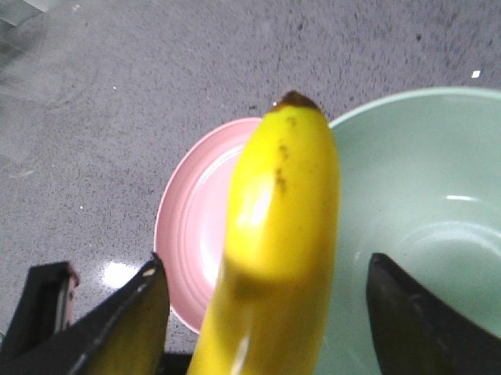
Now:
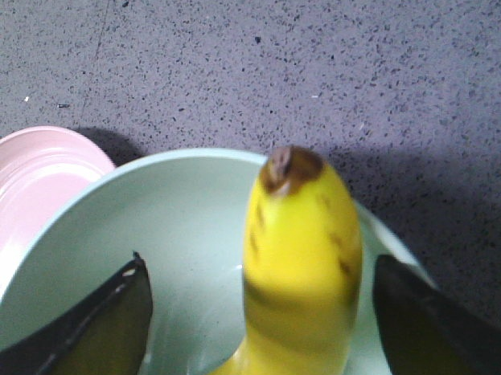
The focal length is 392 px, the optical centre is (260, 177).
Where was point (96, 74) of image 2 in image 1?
[278, 81]
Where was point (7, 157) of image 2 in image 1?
[214, 145]
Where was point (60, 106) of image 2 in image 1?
[250, 108]
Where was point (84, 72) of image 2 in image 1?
[267, 81]
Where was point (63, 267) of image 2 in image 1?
hidden
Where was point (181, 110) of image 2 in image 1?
[351, 99]
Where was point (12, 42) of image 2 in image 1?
[208, 67]
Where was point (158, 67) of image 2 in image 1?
[330, 70]
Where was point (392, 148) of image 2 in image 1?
out of view
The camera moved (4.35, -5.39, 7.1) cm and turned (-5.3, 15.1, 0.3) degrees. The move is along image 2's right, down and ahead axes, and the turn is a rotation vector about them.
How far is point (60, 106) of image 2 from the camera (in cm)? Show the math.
In image 1: (250, 108)
Lens distortion: small
Corrected for the turn = (250, 108) rotated by (5.3, -15.1, -0.3) degrees = (141, 66)
Disparity in x = 141 − 60 = 81 px
Pixels from centre = 141 − 260 = -119 px
Depth = (focal length × move right − pixels from centre × move ahead) / disparity = (392 × 4.35 − (-119) × 7.1) / 81 = (1705.2 − (-844.9)) / 81 = 2550.1 / 81 = 31.5 cm
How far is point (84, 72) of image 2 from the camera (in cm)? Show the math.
In image 1: (267, 81)
Lens distortion: small
Corrected for the turn = (267, 81) rotated by (5.3, -15.1, -0.3) degrees = (160, 38)
Disparity in x = 160 − 84 = 76 px
Pixels from centre = 160 − 260 = -100 px
Depth = (focal length × move right − pixels from centre × move ahead) / disparity = (392 × 4.35 − (-100) × 7.1) / 76 = (1705.2 − (-710)) / 76 = 2415.2 / 76 = 31.8 cm
